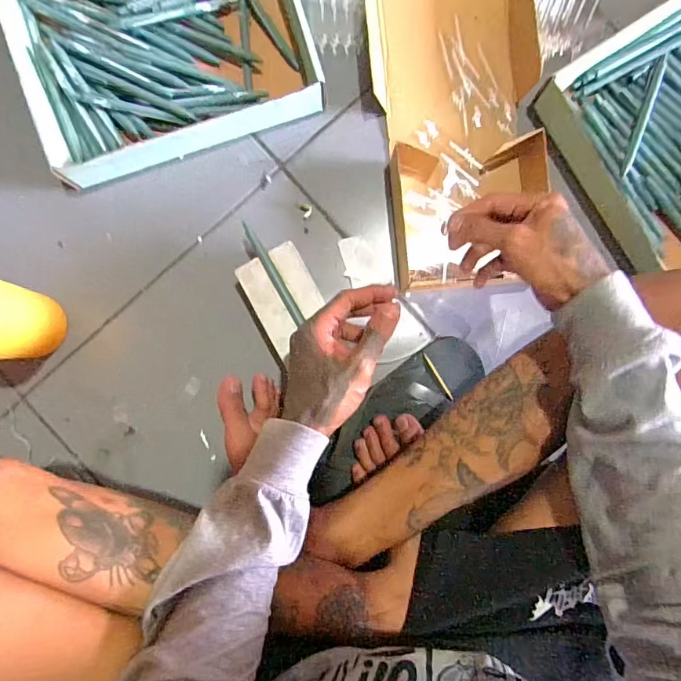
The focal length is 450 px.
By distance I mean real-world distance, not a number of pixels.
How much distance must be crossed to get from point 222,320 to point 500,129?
391 millimetres

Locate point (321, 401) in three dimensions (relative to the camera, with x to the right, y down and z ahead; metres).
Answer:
(-0.015, 0.049, 0.353)

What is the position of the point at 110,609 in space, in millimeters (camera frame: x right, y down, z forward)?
(-162, 190, 309)

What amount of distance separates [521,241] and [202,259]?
0.354 m

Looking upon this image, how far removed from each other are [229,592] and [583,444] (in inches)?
11.26

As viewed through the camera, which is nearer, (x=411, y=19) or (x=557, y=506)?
(x=557, y=506)

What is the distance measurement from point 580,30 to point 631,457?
50.0cm

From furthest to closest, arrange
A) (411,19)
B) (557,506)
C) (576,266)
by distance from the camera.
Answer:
1. (411,19)
2. (557,506)
3. (576,266)

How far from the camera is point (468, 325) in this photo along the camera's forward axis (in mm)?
523

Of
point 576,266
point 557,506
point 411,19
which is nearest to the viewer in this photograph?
point 576,266

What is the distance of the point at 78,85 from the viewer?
0.499 meters

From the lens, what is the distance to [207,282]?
530 mm

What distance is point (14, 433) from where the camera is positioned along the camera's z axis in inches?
20.04

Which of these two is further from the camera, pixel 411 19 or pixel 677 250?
pixel 411 19

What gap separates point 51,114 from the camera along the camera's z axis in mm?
499

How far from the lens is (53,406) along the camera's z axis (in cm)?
51.8

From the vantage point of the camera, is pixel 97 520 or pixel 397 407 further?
pixel 397 407

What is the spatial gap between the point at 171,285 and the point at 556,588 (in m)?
0.499

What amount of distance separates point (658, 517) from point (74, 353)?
22.76 inches

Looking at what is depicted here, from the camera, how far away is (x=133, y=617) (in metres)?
0.314

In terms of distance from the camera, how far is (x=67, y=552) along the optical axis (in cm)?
30.3

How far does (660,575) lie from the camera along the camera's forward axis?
0.932 feet

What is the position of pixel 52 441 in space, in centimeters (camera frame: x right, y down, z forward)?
(-33.0, 11.7, 51.4)
